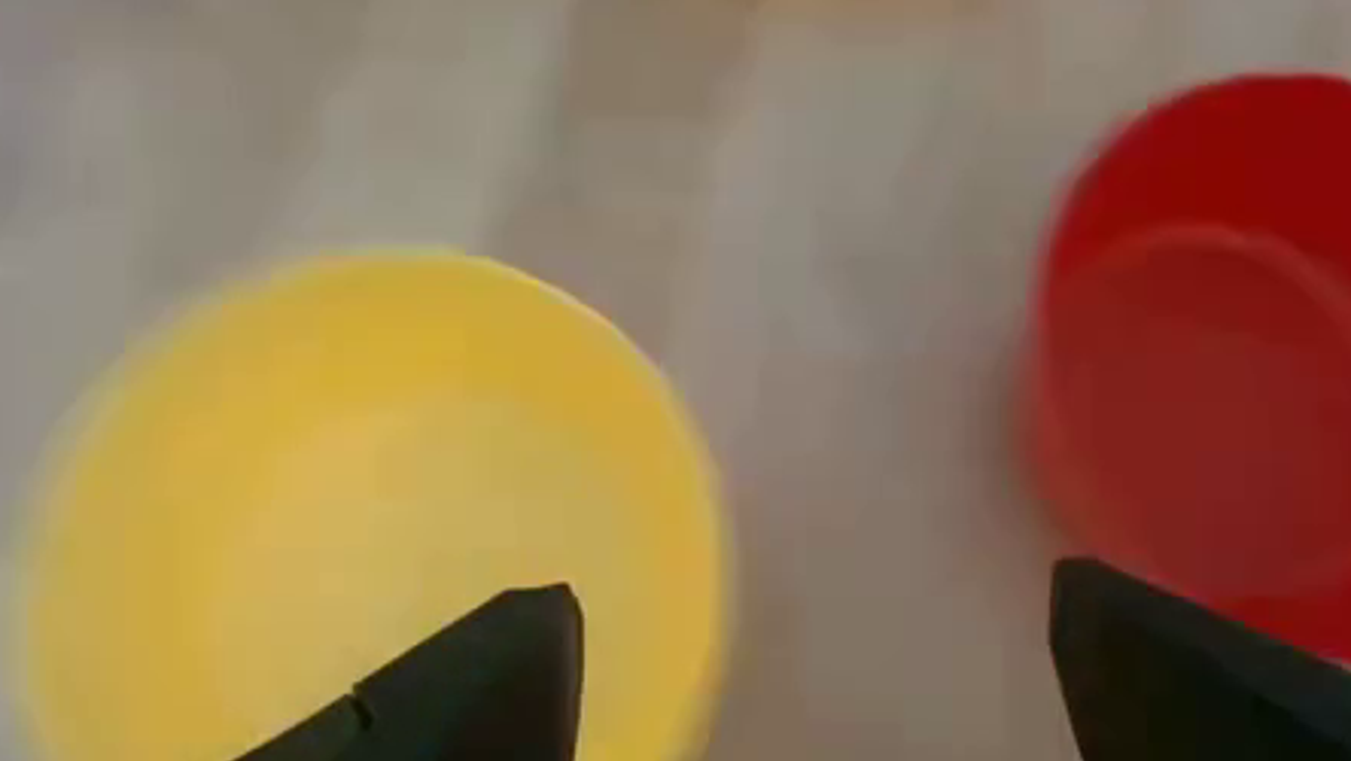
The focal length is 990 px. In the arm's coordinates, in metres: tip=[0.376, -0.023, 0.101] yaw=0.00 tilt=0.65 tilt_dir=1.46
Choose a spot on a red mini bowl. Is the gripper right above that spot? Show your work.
Red mini bowl: at (1319, 366)
Spot straight below the gripper: (726, 657)
Offset right in the image ~ 0.138 m
Offset up in the image ~ 0.065 m
Image right, in the arm's axes = (cos(yaw), sin(yaw)) = (cos(0.00), sin(0.00)) = (1.000, 0.000)
Image up, in the arm's axes = (-sin(yaw), cos(yaw)) = (0.000, 1.000)
Move = offset right * image right + offset up * image up = 0.138 * (1.000, 0.000) + 0.065 * (0.000, 1.000) = (0.138, 0.065) m
Target = tip + move = (0.376, -0.023) + (0.138, 0.065) = (0.514, 0.042) m
Length of the move = sqrt(0.138**2 + 0.065**2) = 0.153 m
Lined up (within 0.02 m)? 0.153 >= 0.02, so no
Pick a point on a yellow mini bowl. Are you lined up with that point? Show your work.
Yellow mini bowl: at (357, 552)
Spot straight below the gripper: (726, 657)
Offset right in the image ~ -0.078 m
Offset up in the image ~ 0.022 m
Image right, in the arm's axes = (cos(yaw), sin(yaw)) = (cos(0.00), sin(0.00)) = (1.000, 0.000)
Image up, in the arm's axes = (-sin(yaw), cos(yaw)) = (0.000, 1.000)
Move = offset right * image right + offset up * image up = -0.078 * (1.000, 0.000) + 0.022 * (0.000, 1.000) = (-0.078, 0.022) m
Target = tip + move = (0.376, -0.023) + (-0.078, 0.022) = (0.298, -0.001) m
Length of the move = sqrt((-0.078)**2 + 0.022**2) = 0.081 m
Lined up (within 0.02 m)? 0.081 >= 0.02, so no
